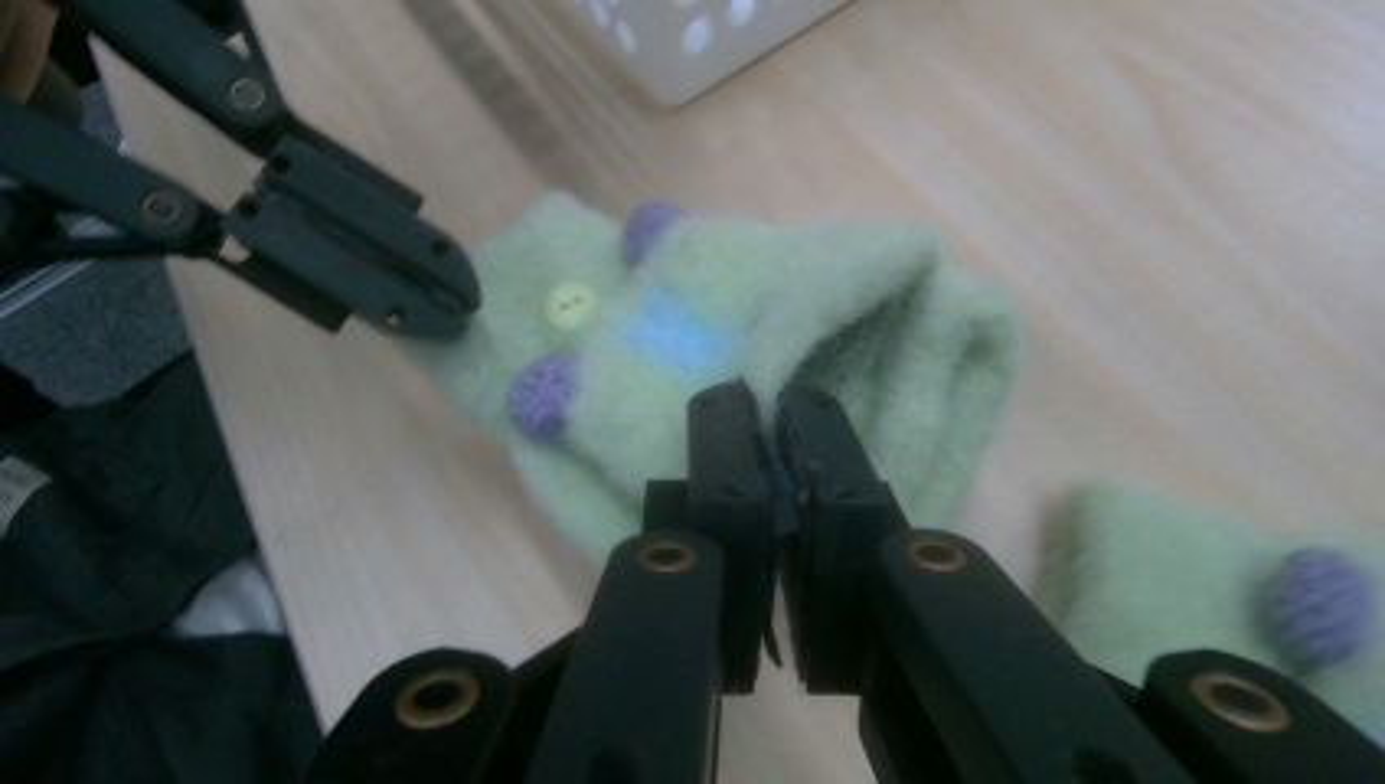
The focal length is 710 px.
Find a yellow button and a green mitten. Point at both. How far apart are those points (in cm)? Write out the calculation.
Yellow button: at (570, 305), depth ~ 13.3 cm
Green mitten: at (648, 308), depth ~ 11.8 cm
Difference across the image ~ 1.6 cm
Depth difference = 13.3 - 11.8 = 1.5 cm
Total distance = sqrt(difference across the image**2 + depth difference**2) = sqrt(1.6**2 + 1.5**2) = 2.2 cm
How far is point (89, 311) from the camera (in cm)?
112.6
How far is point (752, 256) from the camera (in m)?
0.11
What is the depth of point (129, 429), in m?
0.33
